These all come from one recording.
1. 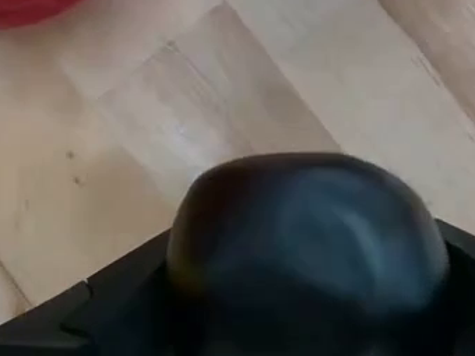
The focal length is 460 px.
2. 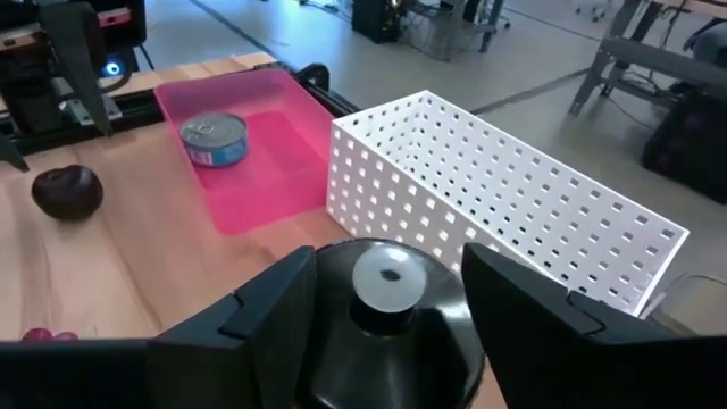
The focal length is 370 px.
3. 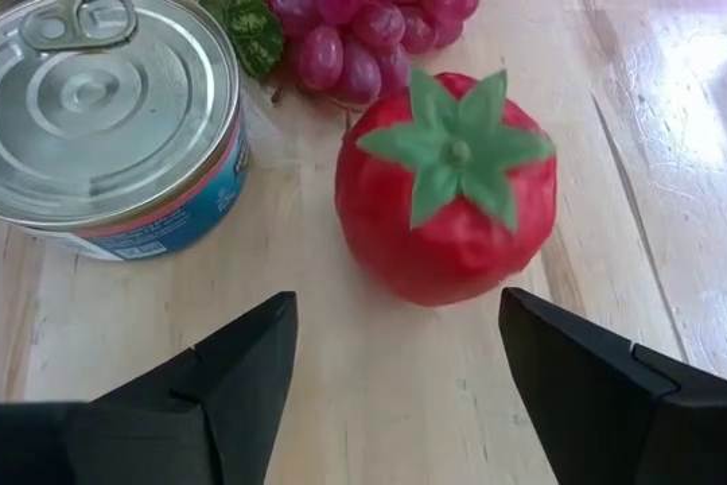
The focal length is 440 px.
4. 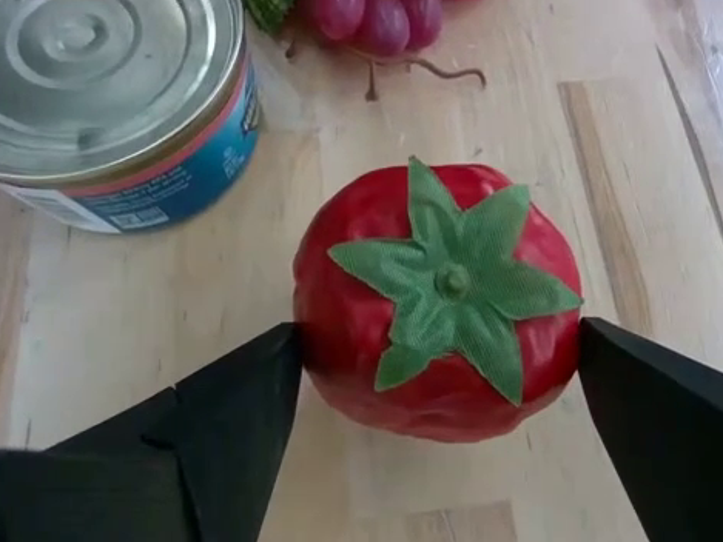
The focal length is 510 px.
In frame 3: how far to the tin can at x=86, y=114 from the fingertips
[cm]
~10.8 centimeters

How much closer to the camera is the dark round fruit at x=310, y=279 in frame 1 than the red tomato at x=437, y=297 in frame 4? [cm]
2.1 centimeters

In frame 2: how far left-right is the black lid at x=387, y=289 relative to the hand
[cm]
Left: 0.3 centimeters

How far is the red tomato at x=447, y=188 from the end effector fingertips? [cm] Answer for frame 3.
~3.2 centimeters

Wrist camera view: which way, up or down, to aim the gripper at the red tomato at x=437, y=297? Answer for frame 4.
Up

